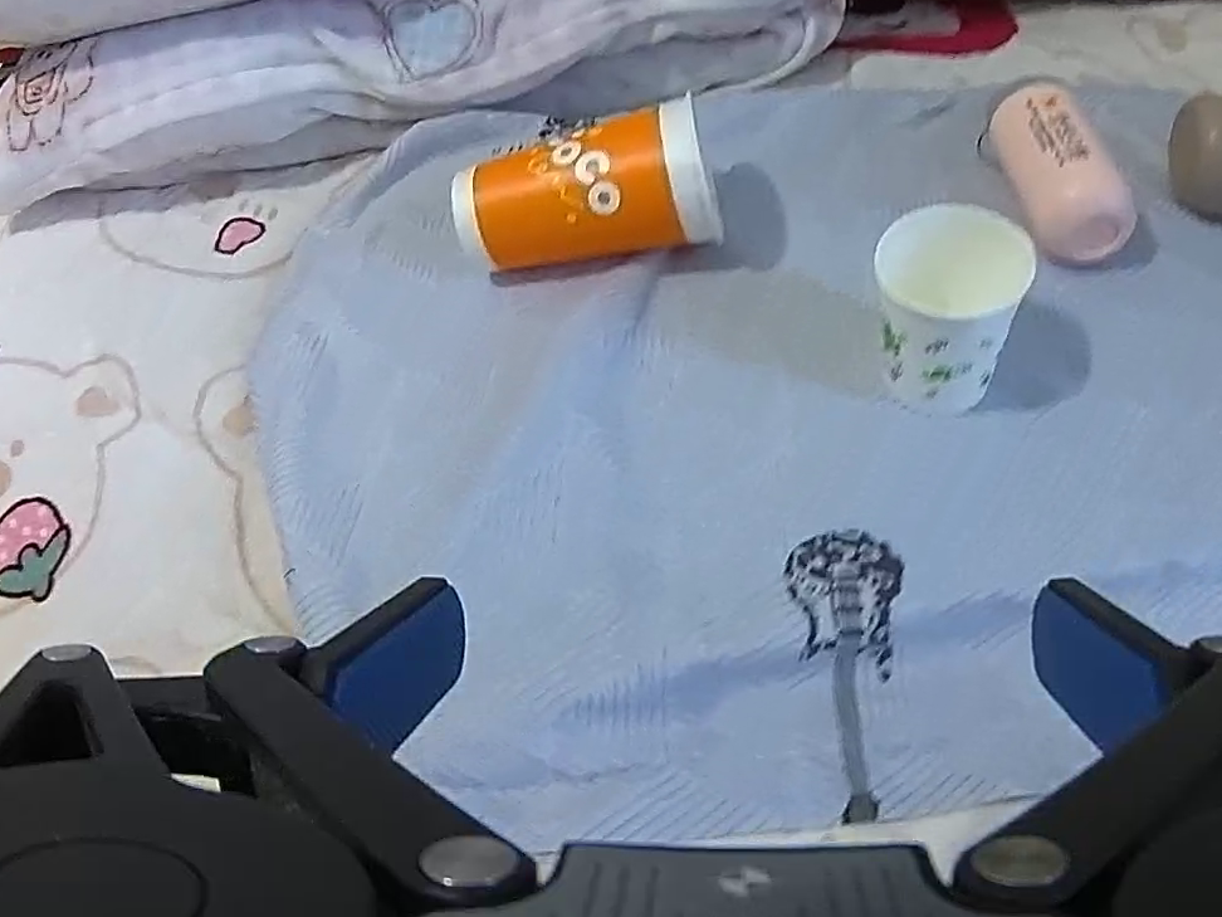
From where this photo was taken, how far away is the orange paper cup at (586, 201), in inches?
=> 18.2
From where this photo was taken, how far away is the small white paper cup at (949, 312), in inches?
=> 15.0
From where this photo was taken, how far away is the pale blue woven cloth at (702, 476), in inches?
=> 16.6
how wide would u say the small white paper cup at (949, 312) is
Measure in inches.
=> 2.5
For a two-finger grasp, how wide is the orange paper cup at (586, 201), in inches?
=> 2.8
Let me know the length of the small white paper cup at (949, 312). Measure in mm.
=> 97
